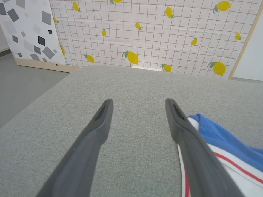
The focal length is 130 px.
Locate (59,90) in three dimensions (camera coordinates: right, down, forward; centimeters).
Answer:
(-19.4, -2.2, 35.8)

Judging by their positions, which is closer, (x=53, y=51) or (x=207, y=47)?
(x=207, y=47)

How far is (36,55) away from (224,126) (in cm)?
140.6

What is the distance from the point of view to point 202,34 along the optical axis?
0.76 meters

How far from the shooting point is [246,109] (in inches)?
11.12

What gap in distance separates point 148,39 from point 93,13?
38.5 cm

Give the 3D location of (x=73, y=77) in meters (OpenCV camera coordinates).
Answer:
(-0.184, -0.070, 0.425)

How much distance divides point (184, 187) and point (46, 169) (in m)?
0.19

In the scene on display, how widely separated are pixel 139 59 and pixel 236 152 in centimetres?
85.1

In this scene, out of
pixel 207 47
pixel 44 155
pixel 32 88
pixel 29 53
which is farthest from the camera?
pixel 29 53

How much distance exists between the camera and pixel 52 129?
24.8 centimetres

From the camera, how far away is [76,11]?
0.84 m

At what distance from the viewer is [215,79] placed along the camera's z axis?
405mm

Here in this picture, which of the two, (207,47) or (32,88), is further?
(32,88)

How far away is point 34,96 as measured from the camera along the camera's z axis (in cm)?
92.5

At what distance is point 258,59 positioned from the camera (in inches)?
35.97

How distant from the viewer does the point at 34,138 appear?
233 mm
